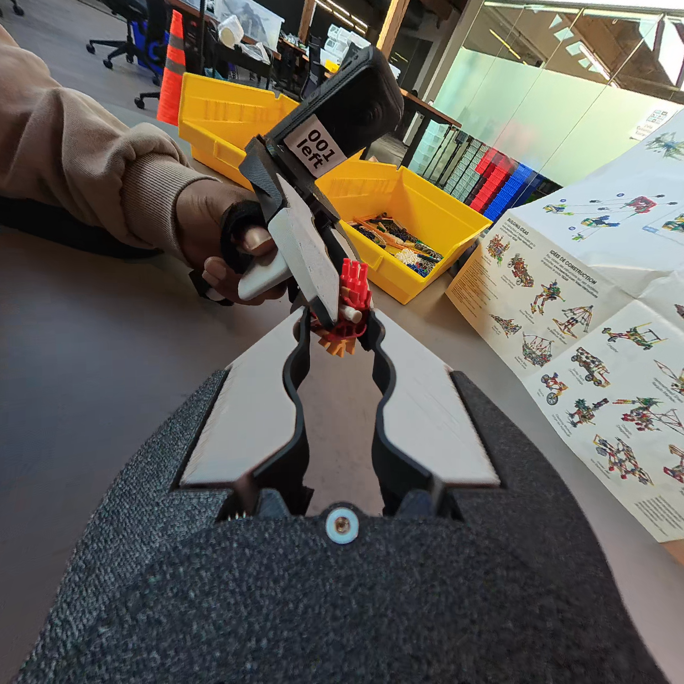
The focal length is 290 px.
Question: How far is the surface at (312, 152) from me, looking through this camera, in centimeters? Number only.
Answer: 21.4

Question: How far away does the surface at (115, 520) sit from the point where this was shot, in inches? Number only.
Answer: 2.2

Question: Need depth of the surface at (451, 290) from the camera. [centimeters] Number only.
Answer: 47.0

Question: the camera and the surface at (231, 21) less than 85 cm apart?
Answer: no

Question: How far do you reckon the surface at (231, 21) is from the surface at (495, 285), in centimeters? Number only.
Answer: 253.4

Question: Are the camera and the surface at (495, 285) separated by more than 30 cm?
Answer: yes

